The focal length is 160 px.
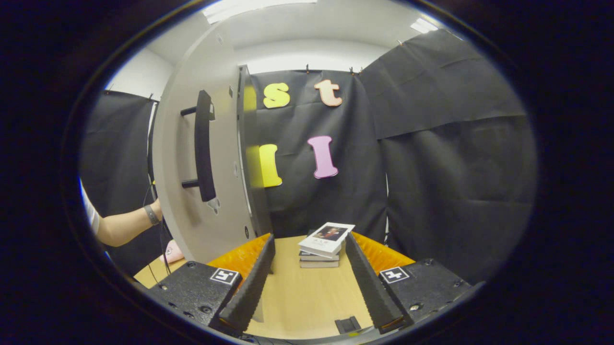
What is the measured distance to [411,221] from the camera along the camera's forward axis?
26.78 inches

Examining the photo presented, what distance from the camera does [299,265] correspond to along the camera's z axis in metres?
0.562

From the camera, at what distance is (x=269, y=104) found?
0.790m

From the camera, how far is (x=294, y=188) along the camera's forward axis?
2.663ft

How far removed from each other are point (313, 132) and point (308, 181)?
1.025ft

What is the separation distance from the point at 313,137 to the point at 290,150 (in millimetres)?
147

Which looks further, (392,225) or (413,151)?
(392,225)

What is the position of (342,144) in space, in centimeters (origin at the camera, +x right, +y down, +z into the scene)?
(19.0, -20.2, 83.1)

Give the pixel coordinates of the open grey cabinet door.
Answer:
(225, 191)

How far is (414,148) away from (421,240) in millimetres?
558

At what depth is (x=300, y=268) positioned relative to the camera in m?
0.543

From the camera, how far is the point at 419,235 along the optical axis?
2.025 feet

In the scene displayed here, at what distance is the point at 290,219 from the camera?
81.7 cm

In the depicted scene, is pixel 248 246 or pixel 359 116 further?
pixel 359 116

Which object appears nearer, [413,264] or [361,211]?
[413,264]

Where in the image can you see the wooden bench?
(307, 297)

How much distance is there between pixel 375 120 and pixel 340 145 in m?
0.308

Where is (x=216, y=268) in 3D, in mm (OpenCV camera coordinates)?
(-56, 64, 65)

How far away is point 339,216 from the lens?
0.844 m
